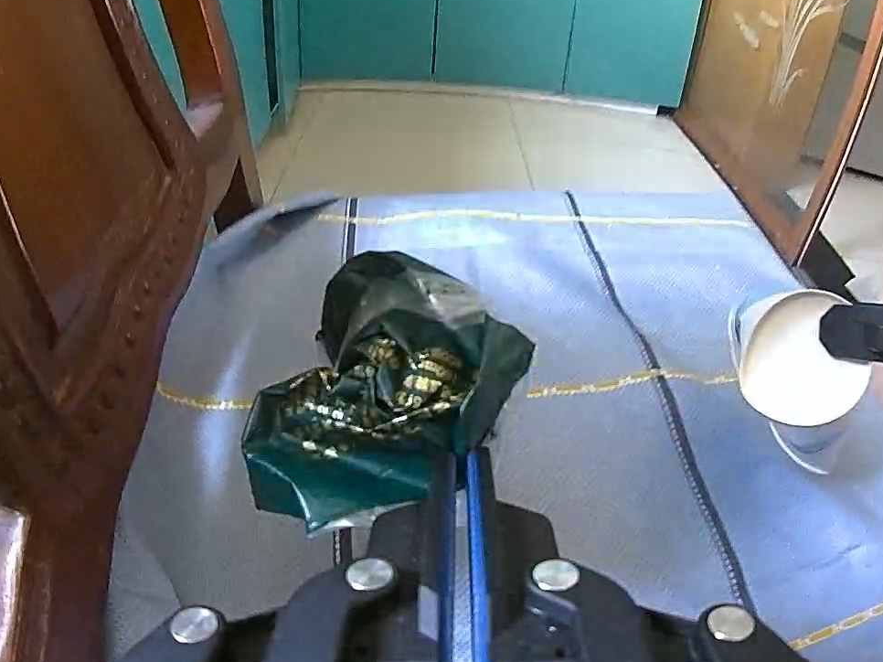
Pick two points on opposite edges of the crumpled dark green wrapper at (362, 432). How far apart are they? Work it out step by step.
True span: about 6.9 cm
Edge pixels: (304, 524), (459, 281)
Span in the image = sqrt((459 - 304)^2 + (524 - 281)^2) = 288 px
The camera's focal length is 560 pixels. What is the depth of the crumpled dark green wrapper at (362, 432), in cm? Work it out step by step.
Depth = focal length * true span / span in the image = 560 * 6.9 / 288 = 13.4 cm
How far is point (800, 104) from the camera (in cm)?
108.1
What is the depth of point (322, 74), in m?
1.612
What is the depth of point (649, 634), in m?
0.064
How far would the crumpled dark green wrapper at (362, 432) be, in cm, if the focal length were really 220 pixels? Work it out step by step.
Depth = focal length * true span / span in the image = 220 * 6.9 / 288 = 5.3 cm
